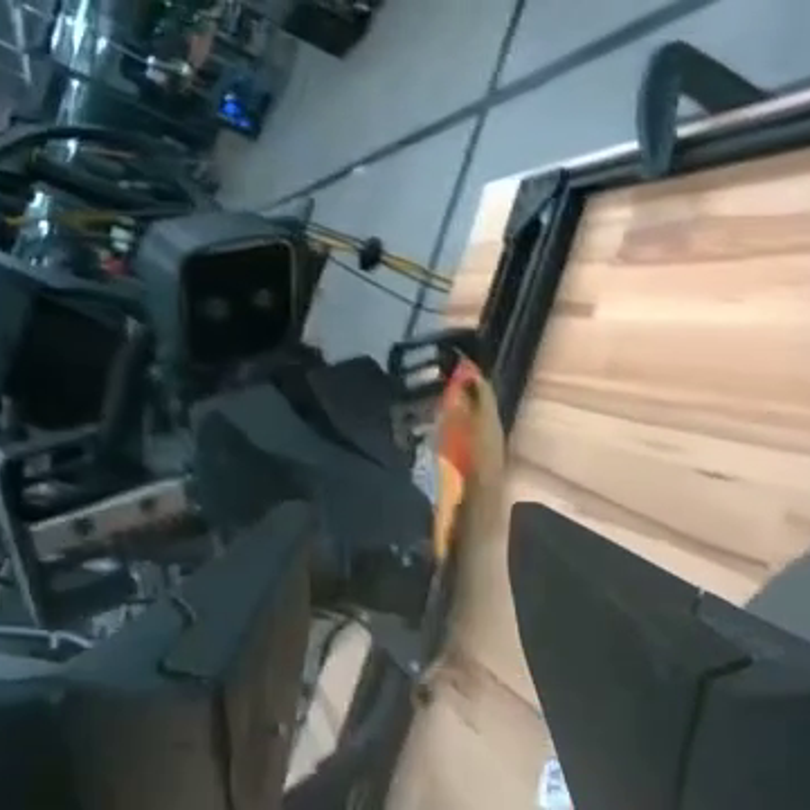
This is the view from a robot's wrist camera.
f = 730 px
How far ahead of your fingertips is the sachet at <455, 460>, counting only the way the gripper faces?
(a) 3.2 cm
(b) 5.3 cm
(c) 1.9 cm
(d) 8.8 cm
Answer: b
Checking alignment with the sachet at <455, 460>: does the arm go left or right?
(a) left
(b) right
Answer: b
